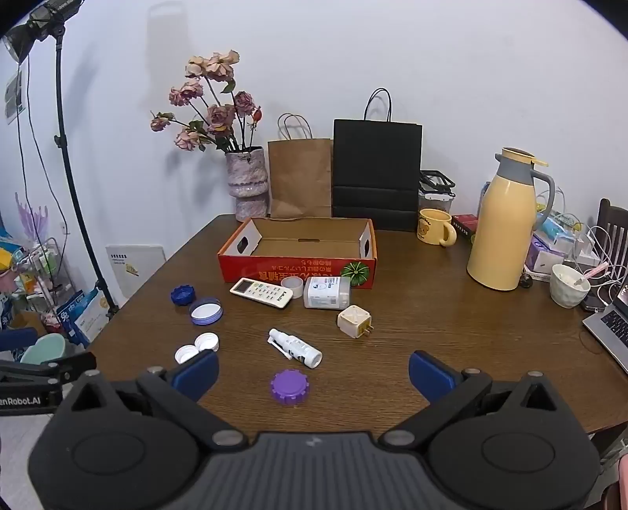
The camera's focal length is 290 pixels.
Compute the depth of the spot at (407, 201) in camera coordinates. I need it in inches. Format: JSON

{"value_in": 31.5}

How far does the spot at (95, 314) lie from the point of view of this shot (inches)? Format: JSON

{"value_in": 51.5}

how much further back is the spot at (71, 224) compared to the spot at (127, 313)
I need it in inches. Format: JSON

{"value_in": 26.4}

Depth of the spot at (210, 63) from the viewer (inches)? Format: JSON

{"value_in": 19.4}

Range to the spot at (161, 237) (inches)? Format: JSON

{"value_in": 45.7}

